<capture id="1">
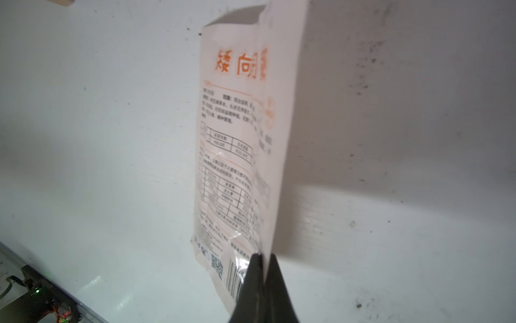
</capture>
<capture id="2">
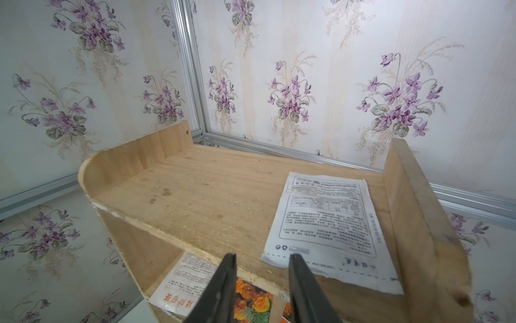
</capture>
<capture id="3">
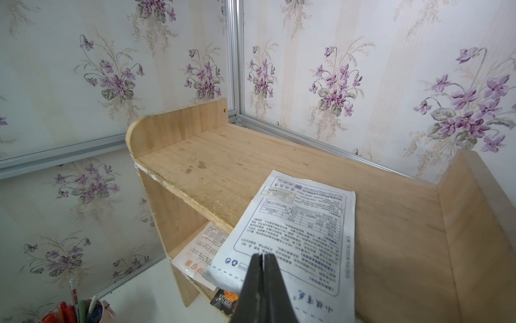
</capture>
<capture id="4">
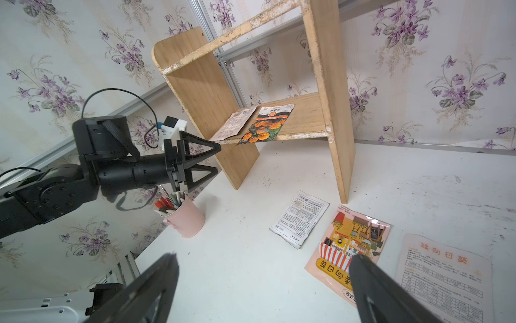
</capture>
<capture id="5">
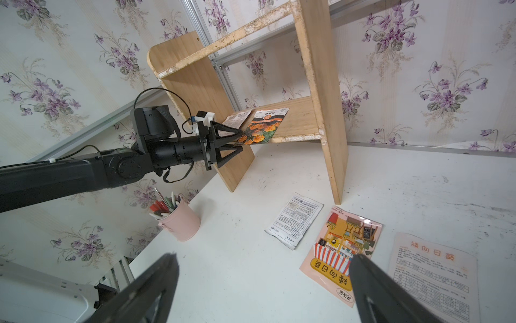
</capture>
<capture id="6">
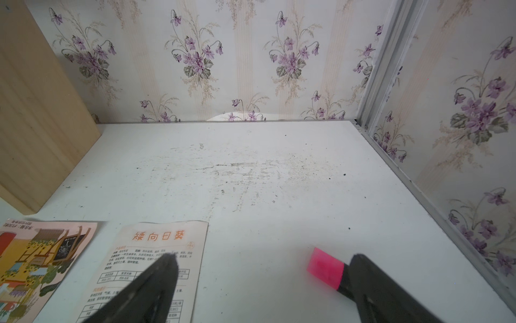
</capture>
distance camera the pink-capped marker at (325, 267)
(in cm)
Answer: From the viewpoint of this photo, the pink-capped marker at (325, 267) is 19.0 cm away.
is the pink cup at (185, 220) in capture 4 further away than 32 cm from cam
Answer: Yep
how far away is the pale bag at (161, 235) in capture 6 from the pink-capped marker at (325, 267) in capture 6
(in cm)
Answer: Going straight from the pink-capped marker at (325, 267) in capture 6 to the pale bag at (161, 235) in capture 6 covers 19.5 cm.
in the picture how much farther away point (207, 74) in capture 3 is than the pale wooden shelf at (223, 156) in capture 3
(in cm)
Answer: From the viewpoint, point (207, 74) in capture 3 is farther than the pale wooden shelf at (223, 156) in capture 3 by approximately 26.0 cm.
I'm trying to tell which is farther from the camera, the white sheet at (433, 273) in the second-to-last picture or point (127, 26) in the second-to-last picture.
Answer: As for the white sheet at (433, 273) in the second-to-last picture and point (127, 26) in the second-to-last picture, the farther away is point (127, 26) in the second-to-last picture.
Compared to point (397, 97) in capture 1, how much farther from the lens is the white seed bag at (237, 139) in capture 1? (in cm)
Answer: Measured from the camera, the white seed bag at (237, 139) in capture 1 sits behind point (397, 97) in capture 1 by 3.4 cm.
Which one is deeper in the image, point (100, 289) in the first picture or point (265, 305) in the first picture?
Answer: In terms of distance to the camera, between point (265, 305) in the first picture and point (100, 289) in the first picture the larger belongs to point (100, 289) in the first picture.
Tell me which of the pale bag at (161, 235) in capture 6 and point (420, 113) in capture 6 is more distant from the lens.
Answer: Between the pale bag at (161, 235) in capture 6 and point (420, 113) in capture 6, the one lying at greater depth is point (420, 113) in capture 6.
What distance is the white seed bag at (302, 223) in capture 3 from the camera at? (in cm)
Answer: The white seed bag at (302, 223) in capture 3 is at a depth of 17.4 cm.
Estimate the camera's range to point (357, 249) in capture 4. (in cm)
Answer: The estimated depth of point (357, 249) in capture 4 from the camera is 38.5 cm.
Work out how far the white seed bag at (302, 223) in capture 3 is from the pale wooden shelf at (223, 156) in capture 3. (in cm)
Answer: Measured point to point, the white seed bag at (302, 223) in capture 3 and the pale wooden shelf at (223, 156) in capture 3 are 16.0 cm apart.
